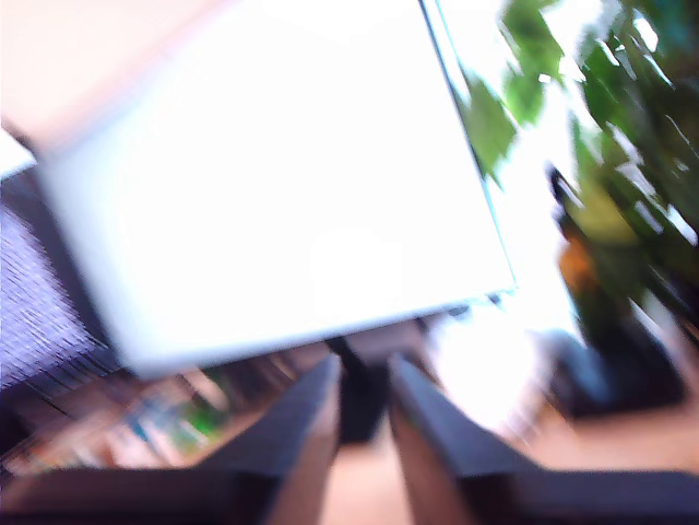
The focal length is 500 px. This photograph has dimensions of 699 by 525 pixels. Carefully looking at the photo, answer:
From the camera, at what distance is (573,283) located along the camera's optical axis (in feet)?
1.59

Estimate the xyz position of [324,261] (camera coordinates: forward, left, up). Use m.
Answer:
(0.500, 0.031, 0.000)

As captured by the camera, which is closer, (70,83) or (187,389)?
(70,83)

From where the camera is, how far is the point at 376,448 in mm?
501

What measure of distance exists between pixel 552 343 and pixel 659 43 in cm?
28.1

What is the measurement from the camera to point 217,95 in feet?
1.62

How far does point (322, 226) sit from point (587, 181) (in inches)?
9.35

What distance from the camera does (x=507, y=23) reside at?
1.388ft

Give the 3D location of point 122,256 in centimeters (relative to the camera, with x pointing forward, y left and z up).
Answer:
(62.5, 29.2, 0.7)

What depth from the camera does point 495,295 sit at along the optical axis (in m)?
0.44

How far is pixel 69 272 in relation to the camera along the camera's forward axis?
710 millimetres

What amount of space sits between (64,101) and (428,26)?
43.1cm

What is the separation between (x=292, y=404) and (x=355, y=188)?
37.3 cm

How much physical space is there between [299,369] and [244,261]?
0.26 metres

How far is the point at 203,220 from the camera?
0.55 m

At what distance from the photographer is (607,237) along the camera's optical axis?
41.5 cm

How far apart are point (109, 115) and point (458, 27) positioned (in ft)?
1.28

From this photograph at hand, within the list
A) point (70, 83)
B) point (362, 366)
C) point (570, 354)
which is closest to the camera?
point (570, 354)

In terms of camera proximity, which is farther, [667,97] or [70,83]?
[70,83]

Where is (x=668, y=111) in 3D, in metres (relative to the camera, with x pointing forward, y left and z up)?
(0.364, -0.228, 0.111)

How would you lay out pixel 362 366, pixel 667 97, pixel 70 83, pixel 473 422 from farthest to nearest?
pixel 362 366 → pixel 70 83 → pixel 667 97 → pixel 473 422

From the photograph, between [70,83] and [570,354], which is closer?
[570,354]

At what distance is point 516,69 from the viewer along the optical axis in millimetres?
443
